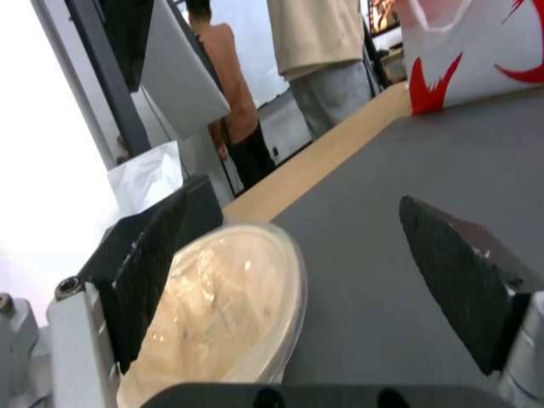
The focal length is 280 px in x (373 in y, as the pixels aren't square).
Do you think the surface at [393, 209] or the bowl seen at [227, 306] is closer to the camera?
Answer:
The bowl seen at [227, 306]
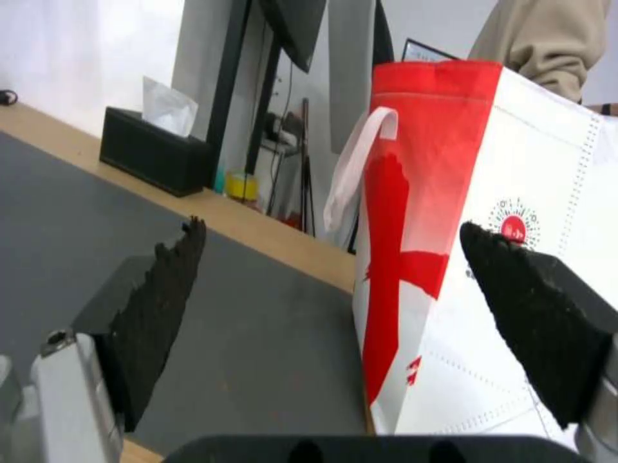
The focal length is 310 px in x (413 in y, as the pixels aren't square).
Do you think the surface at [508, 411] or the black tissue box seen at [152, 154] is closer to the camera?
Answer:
The surface at [508, 411]
